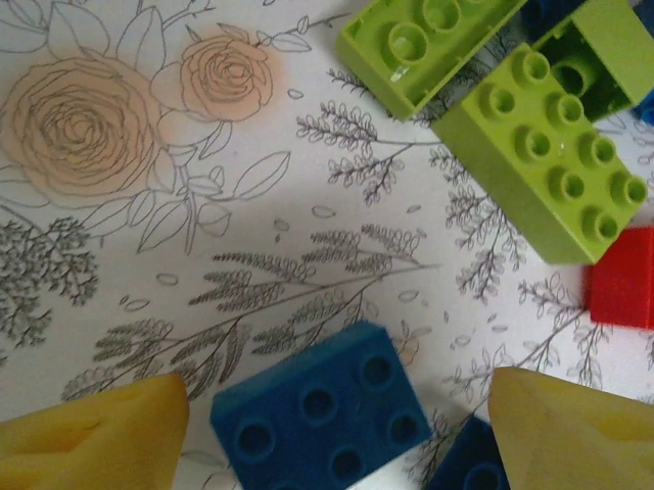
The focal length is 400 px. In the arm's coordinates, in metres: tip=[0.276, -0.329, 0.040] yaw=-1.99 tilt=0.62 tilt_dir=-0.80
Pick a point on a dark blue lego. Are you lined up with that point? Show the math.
Dark blue lego: at (322, 409)
Where the gripper would land if lowered vertically: (337, 390)
Gap right in the picture: about -0.004 m
Gap up in the picture: about -0.004 m
Picture right, in the arm's axes = (cos(yaw), sin(yaw)) = (cos(-1.99), sin(-1.99)) = (-0.407, -0.913)
Picture up, in the arm's axes = (-sin(yaw), cos(yaw)) = (0.913, -0.407)
Move = gap right * picture right + gap up * picture up = -0.004 * (-0.407, -0.913) + (-0.004) * (0.913, -0.407) = (-0.002, 0.005) m
New position = tip + move = (0.276, -0.329) + (-0.002, 0.005) = (0.274, -0.324) m
Length of the move = sqrt((-0.002)^2 + 0.005^2) = 0.005 m
Lined up (within 0.02 m)? 0.005 < 0.02, so yes
